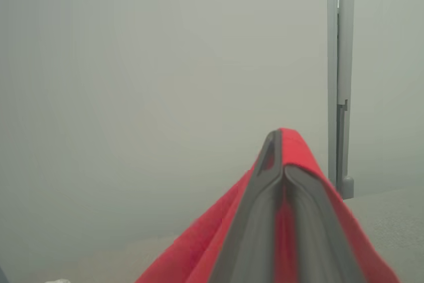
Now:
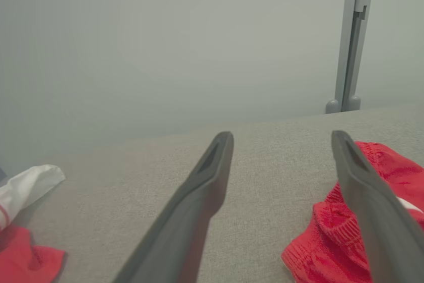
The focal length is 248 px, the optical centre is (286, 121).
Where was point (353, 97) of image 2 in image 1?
[346, 178]
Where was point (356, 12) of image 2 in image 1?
[339, 105]
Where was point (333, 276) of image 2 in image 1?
out of view
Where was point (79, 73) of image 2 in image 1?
[89, 174]
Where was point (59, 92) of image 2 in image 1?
[68, 191]
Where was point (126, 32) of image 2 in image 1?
[136, 135]
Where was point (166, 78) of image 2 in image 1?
[169, 173]
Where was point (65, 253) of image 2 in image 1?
out of view
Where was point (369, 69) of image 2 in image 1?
[358, 152]
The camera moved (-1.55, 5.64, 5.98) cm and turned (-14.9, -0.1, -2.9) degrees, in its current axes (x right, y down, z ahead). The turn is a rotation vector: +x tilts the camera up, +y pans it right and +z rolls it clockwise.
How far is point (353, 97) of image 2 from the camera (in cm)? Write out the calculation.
Match in image 1: (346, 178)
Lens distortion: small
With the camera's turn undone = (346, 178) rotated by (14.9, 0.1, 2.9) degrees = (344, 115)
Disparity in y = 115 − 97 = 18 px
Pixels from centre = 115 − 121 = -6 px
Depth = (focal length × move down − pixels from centre × move ahead) ÷ disparity = (248 × 5.64 − (-6) × 5.98) ÷ 18 = (1398.72 − (-35.88)) ÷ 18 = 1434.6 ÷ 18 = 79.7 cm
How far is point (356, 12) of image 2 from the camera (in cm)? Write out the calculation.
Match in image 1: (339, 105)
Lens distortion: small
With the camera's turn undone = (339, 105) rotated by (14.9, 0.1, 2.9) degrees = (345, 41)
Disparity in y = 41 − 12 = 29 px
Pixels from centre = 41 − 121 = -80 px
Depth = (focal length × move down − pixels from centre × move ahead) ÷ disparity = (248 × 5.64 − (-80) × 5.98) ÷ 29 = (1398.72 − (-478.4)) ÷ 29 = 1877.12 ÷ 29 = 64.7 cm
